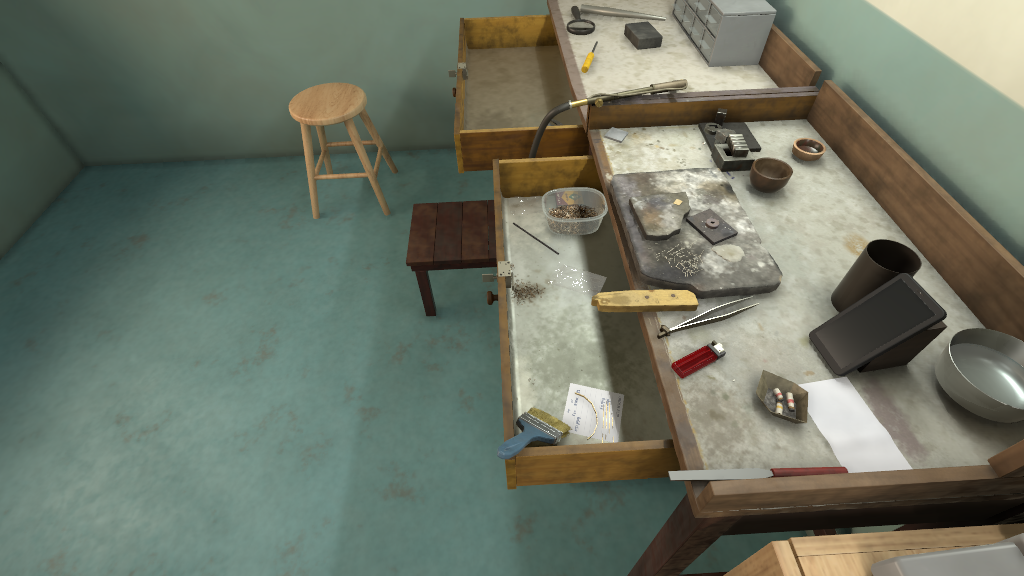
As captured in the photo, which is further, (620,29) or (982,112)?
(620,29)

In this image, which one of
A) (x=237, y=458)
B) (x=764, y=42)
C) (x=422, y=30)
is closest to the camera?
(x=764, y=42)

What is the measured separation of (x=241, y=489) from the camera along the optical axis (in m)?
1.347

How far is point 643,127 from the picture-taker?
1078 millimetres

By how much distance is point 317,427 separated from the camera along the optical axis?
146.3cm

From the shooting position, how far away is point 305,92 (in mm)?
1917

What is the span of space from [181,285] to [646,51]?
1833 mm

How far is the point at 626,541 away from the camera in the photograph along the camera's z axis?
48.73 inches

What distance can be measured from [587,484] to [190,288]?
161.4 cm

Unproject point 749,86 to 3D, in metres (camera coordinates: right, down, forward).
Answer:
(0.581, -0.493, 1.189)

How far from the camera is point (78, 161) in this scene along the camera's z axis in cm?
237.2

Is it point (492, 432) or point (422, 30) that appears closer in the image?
point (492, 432)

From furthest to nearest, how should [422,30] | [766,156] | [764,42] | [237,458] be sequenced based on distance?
1. [422,30]
2. [237,458]
3. [764,42]
4. [766,156]

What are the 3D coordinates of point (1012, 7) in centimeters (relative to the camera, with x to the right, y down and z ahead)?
(70.5, -39.5, 68.5)

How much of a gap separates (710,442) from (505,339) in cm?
31.4

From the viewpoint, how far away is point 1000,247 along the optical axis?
684 millimetres

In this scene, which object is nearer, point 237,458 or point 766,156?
point 766,156

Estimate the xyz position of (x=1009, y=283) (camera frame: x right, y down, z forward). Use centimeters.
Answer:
(68.1, -0.6, 66.5)

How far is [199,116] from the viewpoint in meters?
2.244

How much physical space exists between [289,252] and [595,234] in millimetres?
1425

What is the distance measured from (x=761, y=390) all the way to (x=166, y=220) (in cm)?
239.6

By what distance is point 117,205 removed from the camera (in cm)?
219.6

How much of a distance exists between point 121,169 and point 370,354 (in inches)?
71.32
